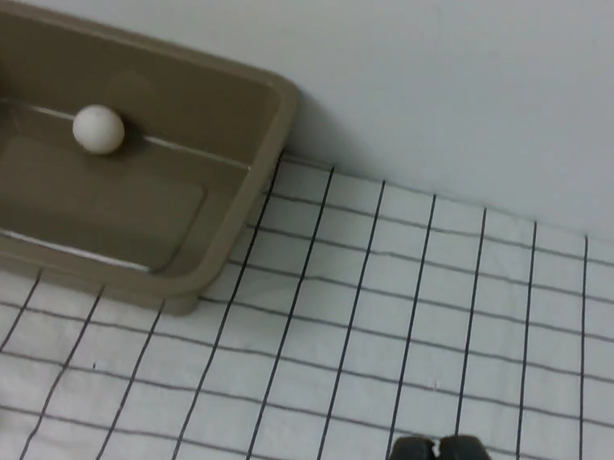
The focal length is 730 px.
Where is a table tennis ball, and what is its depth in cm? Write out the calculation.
Pixel: (97, 127)
Edges: (82, 146), (115, 112)
Span in the image = √((115 − 82)² + (146 − 112)²) = 47 px
Real span ≈ 4.0 cm
Distance = focal length × real span / span in the image = 730 × 4.0 / 47 = 62.1 cm
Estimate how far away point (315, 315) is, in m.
0.58
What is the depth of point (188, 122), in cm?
63.3
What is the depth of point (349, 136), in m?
0.64
